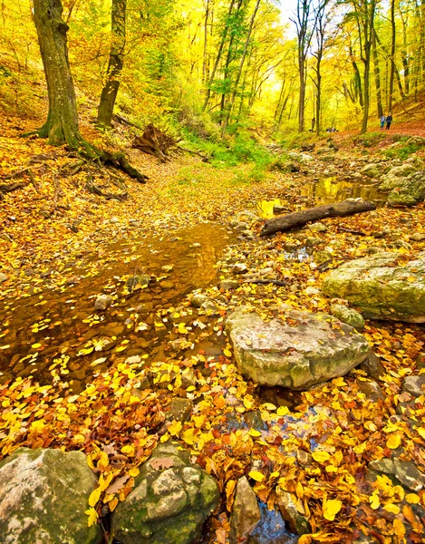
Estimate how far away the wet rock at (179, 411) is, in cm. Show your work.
Edges: (165, 413), (190, 413)
Actual size: about 24.3 cm
Apparent size = 190 - 165 = 25 px
Focal length: about 260 px
Depth = focal length * actual size / apparent size = 260 * 24.3 / 25 = 252.7 cm
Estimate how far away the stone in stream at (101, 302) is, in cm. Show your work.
Edges: (94, 302), (111, 302)
Actual size: about 27.0 cm
Apparent size = 111 - 94 = 17 px
Depth = focal length * actual size / apparent size = 260 * 27.0 / 17 = 412.9 cm
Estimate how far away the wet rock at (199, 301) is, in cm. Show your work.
Edges: (190, 300), (207, 300)
Actual size: about 27.8 cm
Apparent size = 207 - 190 = 17 px
Depth = focal length * actual size / apparent size = 260 * 27.8 / 17 = 425.2 cm
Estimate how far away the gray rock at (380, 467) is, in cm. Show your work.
Edges: (368, 466), (395, 467)
Actual size: about 19.6 cm
Apparent size = sqrt((395 - 368)^2 + (467 - 466)^2) = 27 px
Depth = focal length * actual size / apparent size = 260 * 19.6 / 27 = 188.7 cm
